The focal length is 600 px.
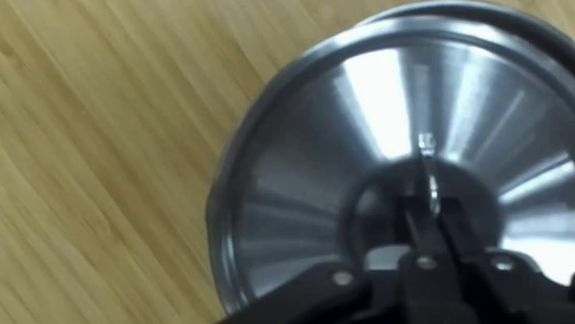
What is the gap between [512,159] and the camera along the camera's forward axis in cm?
16.0

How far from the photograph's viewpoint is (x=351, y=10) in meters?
0.231

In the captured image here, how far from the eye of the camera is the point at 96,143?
242 mm

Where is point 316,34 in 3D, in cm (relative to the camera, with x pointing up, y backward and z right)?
(4.9, -23.3, 1.1)

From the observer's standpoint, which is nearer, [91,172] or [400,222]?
[400,222]

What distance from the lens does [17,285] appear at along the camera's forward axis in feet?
0.820

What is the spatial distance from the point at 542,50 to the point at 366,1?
86 millimetres

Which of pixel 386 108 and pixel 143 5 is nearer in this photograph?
pixel 386 108

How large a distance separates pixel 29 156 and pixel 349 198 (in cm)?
14.3

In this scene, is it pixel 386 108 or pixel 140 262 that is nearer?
pixel 386 108

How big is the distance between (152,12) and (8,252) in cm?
11.2

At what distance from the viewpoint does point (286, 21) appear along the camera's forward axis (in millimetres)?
233

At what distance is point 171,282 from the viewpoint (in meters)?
0.248

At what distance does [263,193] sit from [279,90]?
2.9 centimetres

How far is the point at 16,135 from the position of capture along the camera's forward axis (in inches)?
9.56

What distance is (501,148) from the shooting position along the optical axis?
0.160m

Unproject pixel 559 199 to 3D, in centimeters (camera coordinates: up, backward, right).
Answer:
(-1.0, -16.1, 7.5)

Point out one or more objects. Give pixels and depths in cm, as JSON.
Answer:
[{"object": "round silver-metal lid", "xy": [403, 126], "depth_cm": 16.2}]
